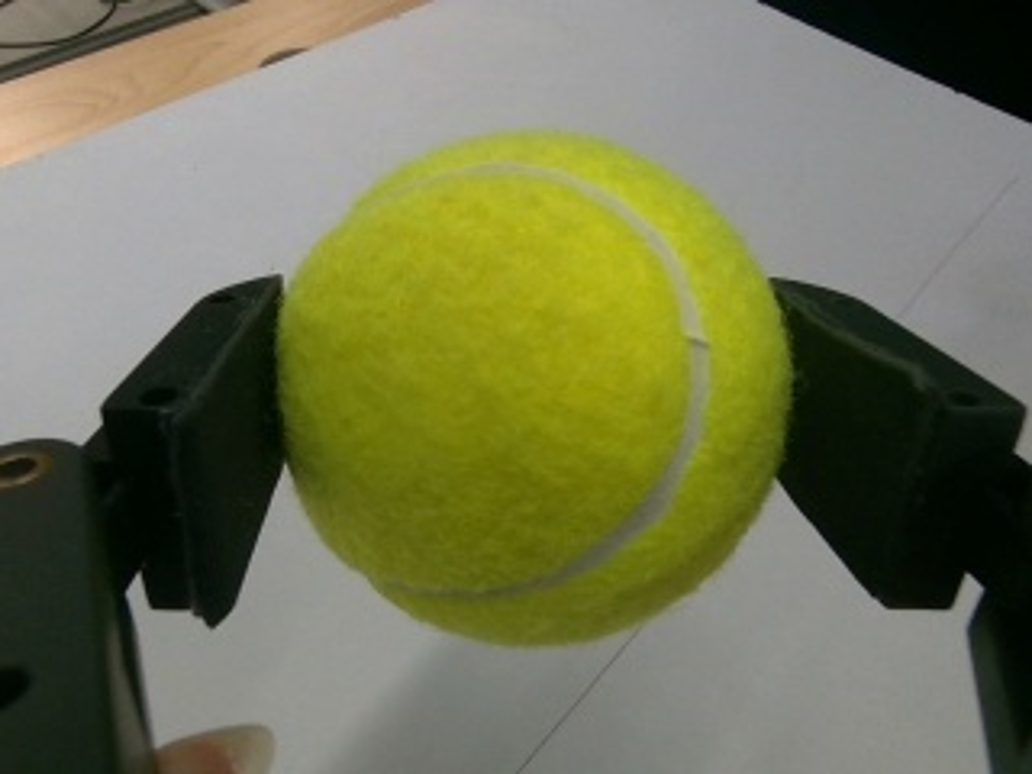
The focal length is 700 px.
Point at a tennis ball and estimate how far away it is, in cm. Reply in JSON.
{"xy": [536, 362], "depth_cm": 7.9}
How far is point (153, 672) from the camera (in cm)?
17.7
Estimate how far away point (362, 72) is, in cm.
35.6
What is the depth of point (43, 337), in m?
0.239
